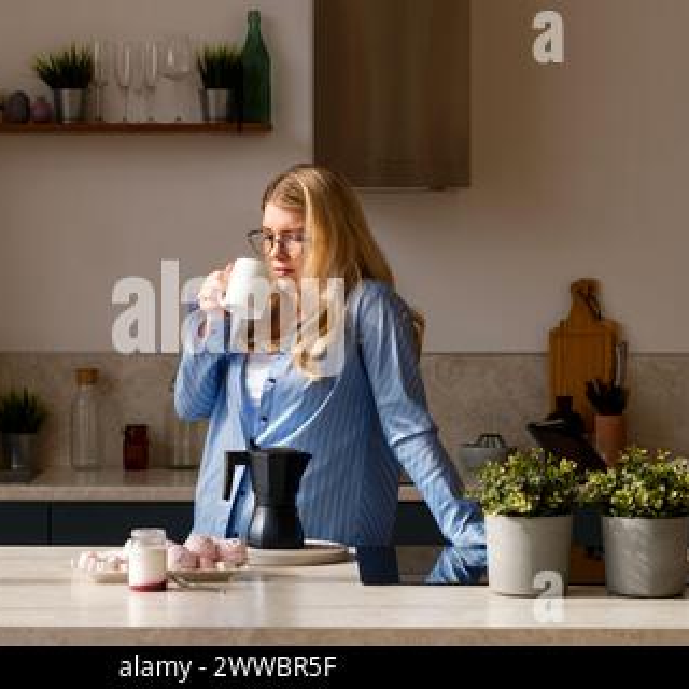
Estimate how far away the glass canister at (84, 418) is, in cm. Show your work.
Endpoints: (86, 366), (85, 469)
Actual size ≈ 31.1 cm
Apparent size = √((86 − 85)² + (469 − 366)²) = 103 px
Focal length ≈ 1740 px
Depth = focal length × actual size ÷ apparent size = 1740 × 31.1 ÷ 103 = 525.4 cm
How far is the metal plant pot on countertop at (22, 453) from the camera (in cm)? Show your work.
Endpoints: (19, 432), (19, 470)
Actual size ≈ 11.2 cm
Apparent size = 470 − 432 = 38 px
Depth = focal length × actual size ÷ apparent size = 1740 × 11.2 ÷ 38 = 512.8 cm
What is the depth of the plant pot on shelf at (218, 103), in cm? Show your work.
Endpoints: (216, 88), (216, 122)
Actual size ≈ 10.3 cm
Apparent size = 122 − 88 = 34 px
Depth = focal length × actual size ÷ apparent size = 1740 × 10.3 ÷ 34 = 527.1 cm
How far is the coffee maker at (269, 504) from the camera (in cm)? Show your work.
Endpoints: (268, 448), (268, 549)
Actual size ≈ 17.9 cm
Apparent size = 549 − 448 = 101 px
Depth = focal length × actual size ÷ apparent size = 1740 × 17.9 ÷ 101 = 308.4 cm
